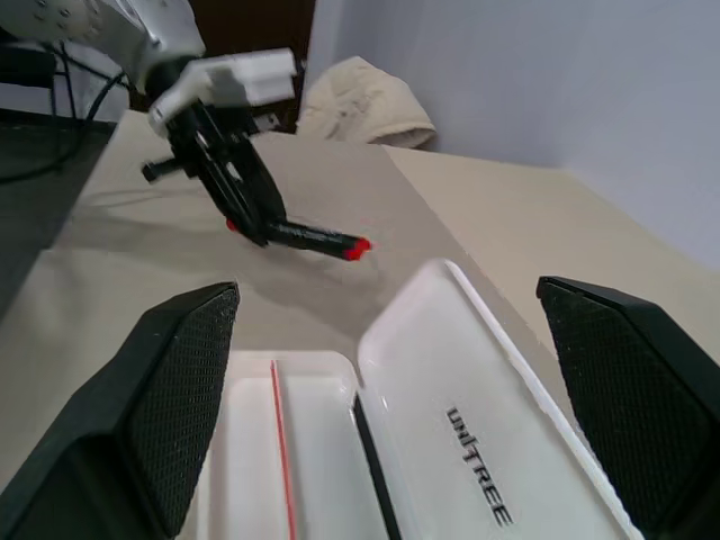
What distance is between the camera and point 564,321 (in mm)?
92

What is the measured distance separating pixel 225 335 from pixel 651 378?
77 millimetres

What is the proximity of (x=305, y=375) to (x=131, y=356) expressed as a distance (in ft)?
0.737

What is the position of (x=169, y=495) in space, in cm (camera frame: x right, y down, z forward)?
(-2.8, 3.4, 6.6)

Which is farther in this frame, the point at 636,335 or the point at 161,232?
the point at 161,232

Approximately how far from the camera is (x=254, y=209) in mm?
293

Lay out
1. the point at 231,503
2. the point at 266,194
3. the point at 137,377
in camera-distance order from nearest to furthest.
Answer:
1. the point at 137,377
2. the point at 231,503
3. the point at 266,194

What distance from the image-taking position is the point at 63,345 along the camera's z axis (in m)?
0.264

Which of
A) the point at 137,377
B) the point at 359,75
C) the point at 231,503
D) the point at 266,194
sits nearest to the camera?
the point at 137,377

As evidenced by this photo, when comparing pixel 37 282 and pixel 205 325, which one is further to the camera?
pixel 37 282

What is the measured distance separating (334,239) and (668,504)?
0.252 meters

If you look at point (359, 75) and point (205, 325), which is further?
point (359, 75)

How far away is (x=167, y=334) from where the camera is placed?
69mm

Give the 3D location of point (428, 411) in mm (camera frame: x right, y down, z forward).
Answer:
(37, 71, 222)

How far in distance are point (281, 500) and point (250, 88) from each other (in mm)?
223

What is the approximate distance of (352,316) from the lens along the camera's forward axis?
0.343m

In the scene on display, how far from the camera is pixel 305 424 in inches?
10.11

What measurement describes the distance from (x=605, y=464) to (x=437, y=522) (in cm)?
14.5

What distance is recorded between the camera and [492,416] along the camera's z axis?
0.190 metres

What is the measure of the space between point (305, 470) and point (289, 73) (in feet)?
0.734

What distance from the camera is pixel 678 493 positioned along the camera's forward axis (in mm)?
60

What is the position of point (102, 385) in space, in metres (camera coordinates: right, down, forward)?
(-0.035, 0.016, 0.061)

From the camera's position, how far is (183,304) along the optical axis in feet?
0.268
